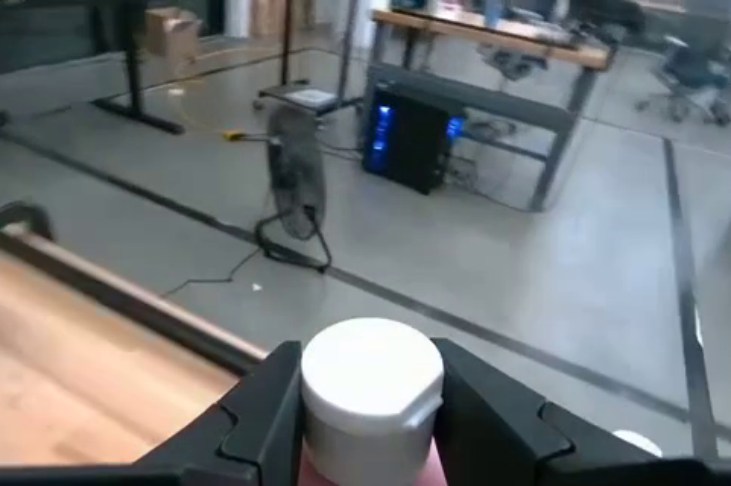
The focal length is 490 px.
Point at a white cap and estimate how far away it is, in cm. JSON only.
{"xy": [371, 386], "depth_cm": 8.7}
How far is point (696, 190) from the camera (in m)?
3.346
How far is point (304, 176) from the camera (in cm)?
196.0
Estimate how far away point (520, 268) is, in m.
2.300
